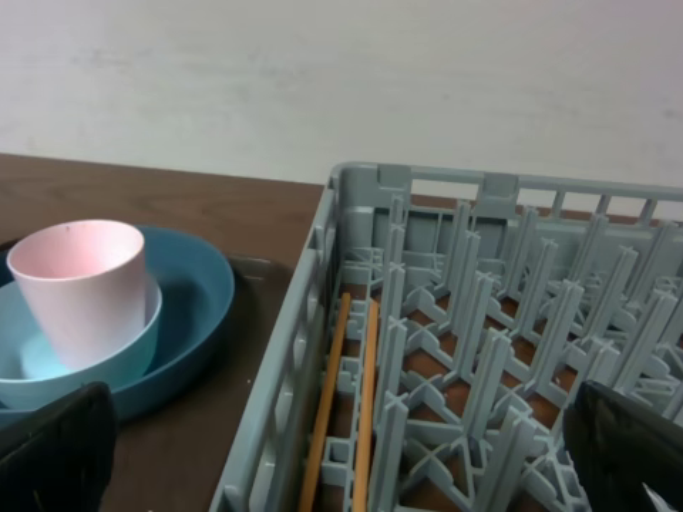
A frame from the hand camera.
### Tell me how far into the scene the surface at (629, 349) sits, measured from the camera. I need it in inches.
Depth: 11.9 inches.

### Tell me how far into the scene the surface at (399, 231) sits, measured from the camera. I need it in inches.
Depth: 16.4 inches.

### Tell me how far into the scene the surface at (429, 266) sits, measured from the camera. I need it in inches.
Depth: 17.0 inches.

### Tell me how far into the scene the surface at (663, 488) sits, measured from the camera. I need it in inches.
Depth: 2.8 inches.

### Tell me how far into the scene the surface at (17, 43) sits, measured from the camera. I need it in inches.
Depth: 23.1 inches.

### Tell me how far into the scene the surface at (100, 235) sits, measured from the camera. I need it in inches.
Depth: 12.3 inches.

